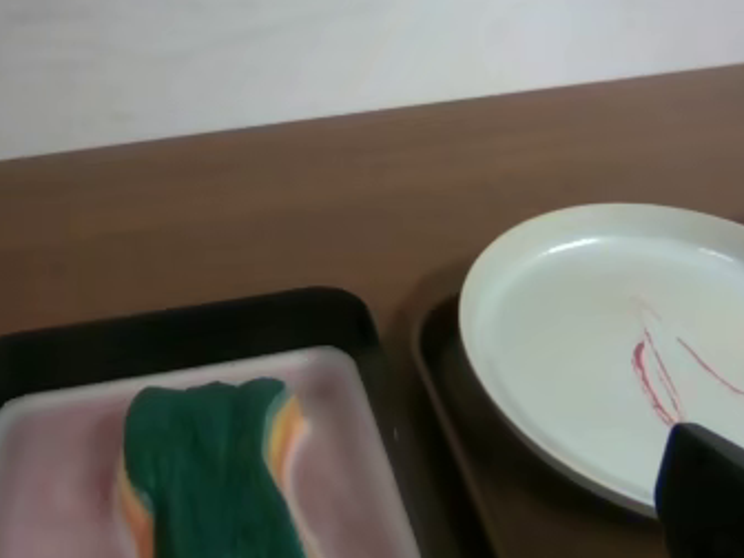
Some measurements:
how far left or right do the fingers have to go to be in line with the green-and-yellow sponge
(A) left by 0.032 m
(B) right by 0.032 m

(A) left by 0.032 m

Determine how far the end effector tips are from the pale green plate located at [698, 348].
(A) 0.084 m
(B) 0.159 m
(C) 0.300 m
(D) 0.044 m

(C) 0.300 m

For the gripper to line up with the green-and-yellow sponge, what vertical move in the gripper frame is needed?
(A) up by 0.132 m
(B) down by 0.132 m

(B) down by 0.132 m

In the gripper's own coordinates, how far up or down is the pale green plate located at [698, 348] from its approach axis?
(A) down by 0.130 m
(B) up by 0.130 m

(A) down by 0.130 m

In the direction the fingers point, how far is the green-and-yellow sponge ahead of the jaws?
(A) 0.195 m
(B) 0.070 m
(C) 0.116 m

(C) 0.116 m

